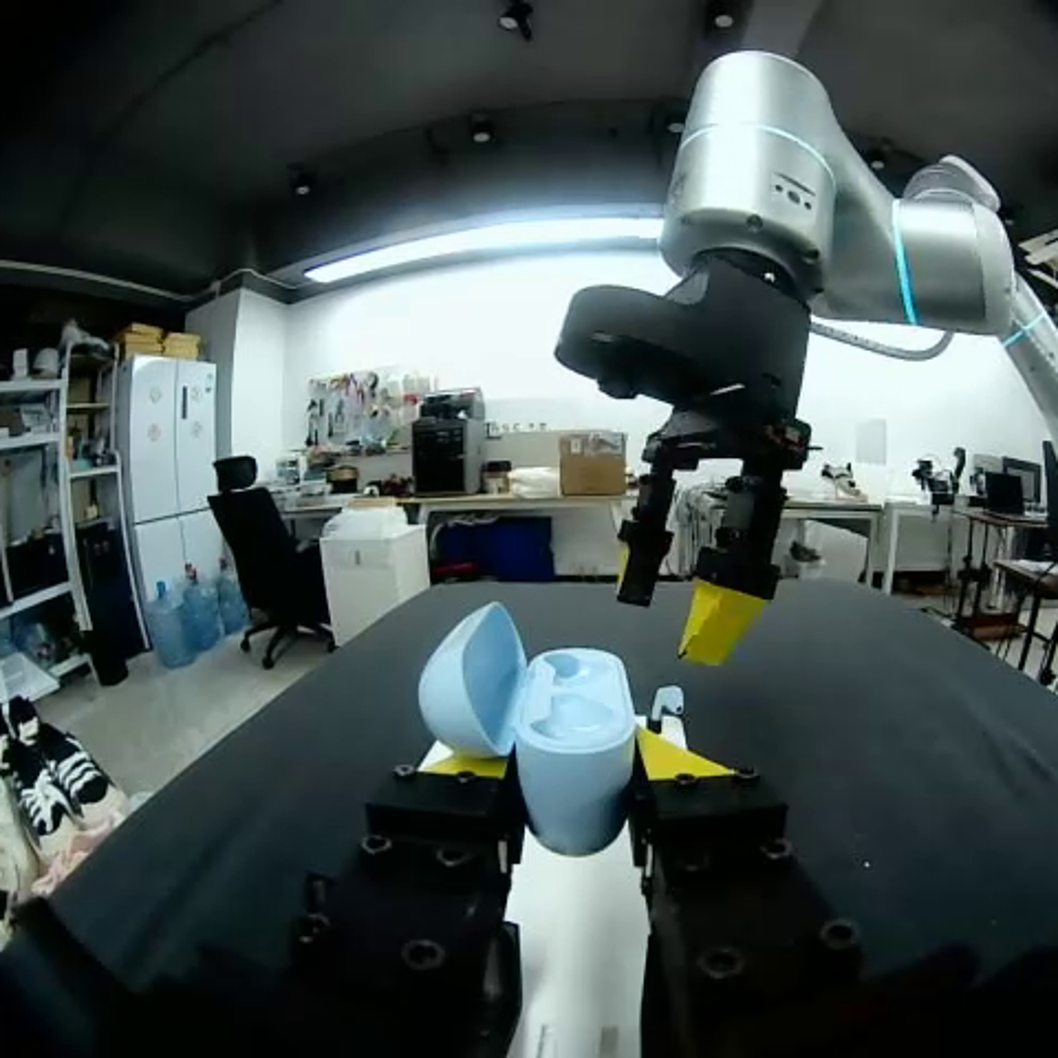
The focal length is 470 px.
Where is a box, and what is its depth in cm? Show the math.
Pixel: (591, 452)
Edge pixels: (560, 463), (624, 463)
Apparent span = 624 - 560 = 64 px
Real span: about 33.9 cm
Depth = focal length * real span / apparent span = 470 * 33.9 / 64 = 249.0 cm
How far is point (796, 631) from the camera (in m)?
0.470
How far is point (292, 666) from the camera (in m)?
2.014
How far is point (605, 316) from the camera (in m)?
0.174
